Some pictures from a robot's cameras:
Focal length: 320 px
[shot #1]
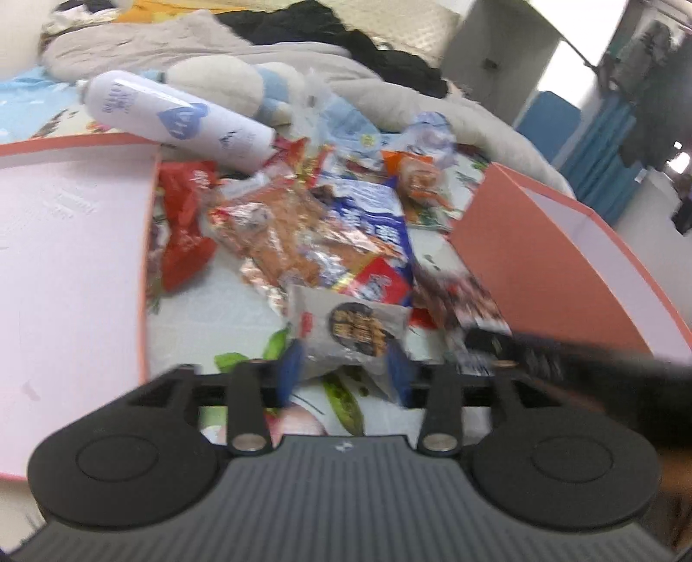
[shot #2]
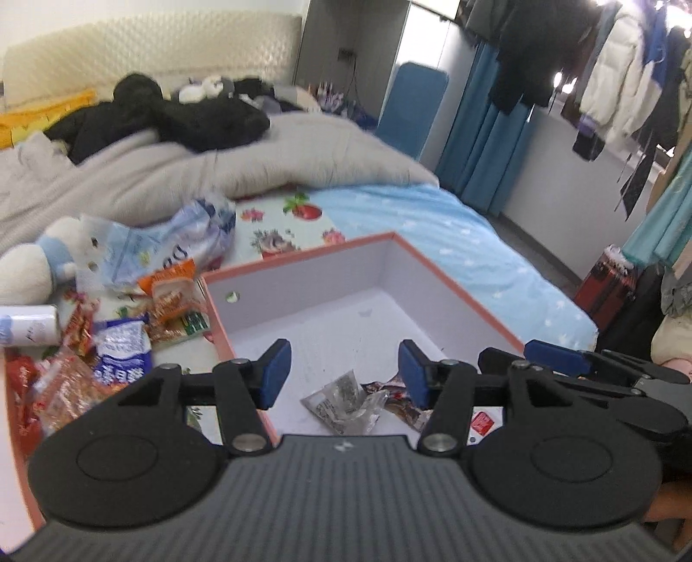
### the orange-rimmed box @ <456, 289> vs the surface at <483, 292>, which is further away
surface at <483, 292>

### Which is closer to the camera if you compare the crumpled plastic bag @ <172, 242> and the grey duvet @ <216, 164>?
crumpled plastic bag

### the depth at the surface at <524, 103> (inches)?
48.9

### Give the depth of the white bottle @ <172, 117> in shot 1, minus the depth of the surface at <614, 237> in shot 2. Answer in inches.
-50.9

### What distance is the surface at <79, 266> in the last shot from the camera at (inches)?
15.3

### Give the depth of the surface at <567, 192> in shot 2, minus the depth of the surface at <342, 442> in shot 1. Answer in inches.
67.2

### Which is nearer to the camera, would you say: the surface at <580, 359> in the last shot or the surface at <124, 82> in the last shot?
surface at <580, 359> in the last shot

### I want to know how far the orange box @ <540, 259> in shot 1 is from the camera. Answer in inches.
10.6

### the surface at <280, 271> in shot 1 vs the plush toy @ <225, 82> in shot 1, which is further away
plush toy @ <225, 82> in shot 1

